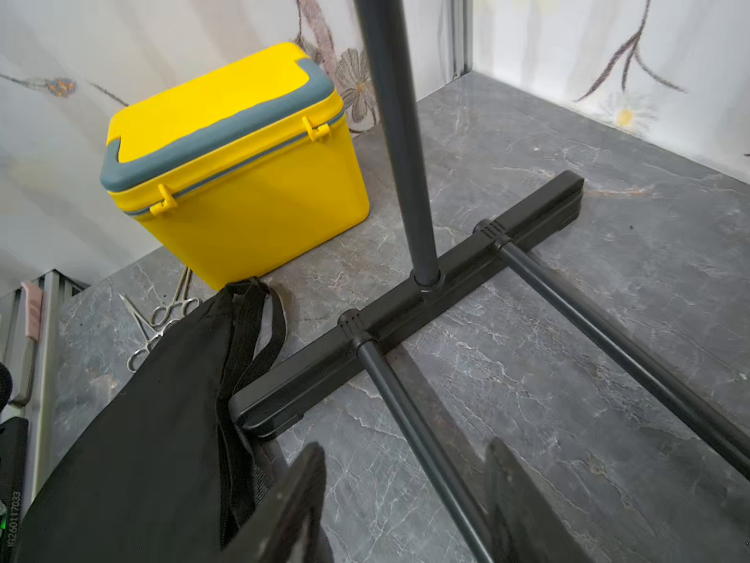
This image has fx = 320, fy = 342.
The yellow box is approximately 205 mm in width.
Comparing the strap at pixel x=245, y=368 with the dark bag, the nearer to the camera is the dark bag.
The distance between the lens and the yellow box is 289 mm.
